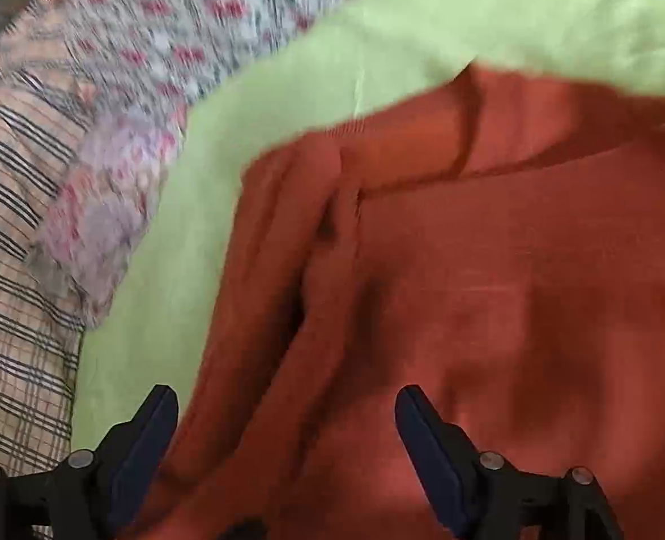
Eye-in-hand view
From where the picture was taken, the spot at pixel (80, 430) is about 433 millimetres away.
From where the picture was taken, the spot at pixel (146, 265) is about 479 millimetres away.
From where the picture was taken, the spot at pixel (95, 352) is about 502 millimetres away.
From where the picture was taken, the spot at pixel (158, 364) is about 328 millimetres away.
From where the picture was taken, the spot at pixel (477, 474) is about 69 millimetres away.
From where the picture was taken, the spot at pixel (542, 295) is about 115 millimetres away.
In this image, the depth of the spot at pixel (416, 37) is roughly 200 millimetres.
